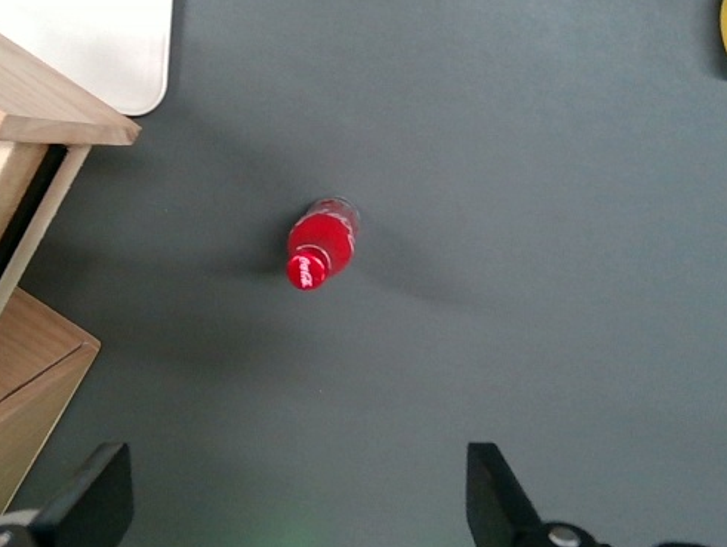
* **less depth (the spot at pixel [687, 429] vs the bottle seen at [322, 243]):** bottle seen at [322, 243]
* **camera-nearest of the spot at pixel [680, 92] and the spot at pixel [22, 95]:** spot at pixel [22, 95]
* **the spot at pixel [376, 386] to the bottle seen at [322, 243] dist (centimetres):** 25
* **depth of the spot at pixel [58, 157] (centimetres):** 33
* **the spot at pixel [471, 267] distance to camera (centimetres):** 58
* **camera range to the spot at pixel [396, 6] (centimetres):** 51
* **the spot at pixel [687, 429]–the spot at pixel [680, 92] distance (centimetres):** 34
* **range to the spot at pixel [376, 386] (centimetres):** 62
